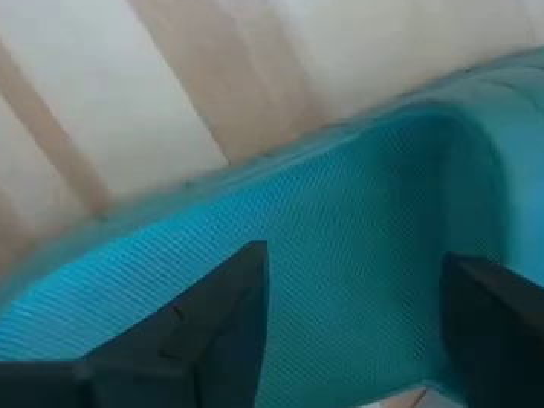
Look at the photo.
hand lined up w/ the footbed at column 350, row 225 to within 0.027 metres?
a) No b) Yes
b
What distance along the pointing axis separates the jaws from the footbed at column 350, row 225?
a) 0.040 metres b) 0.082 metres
a
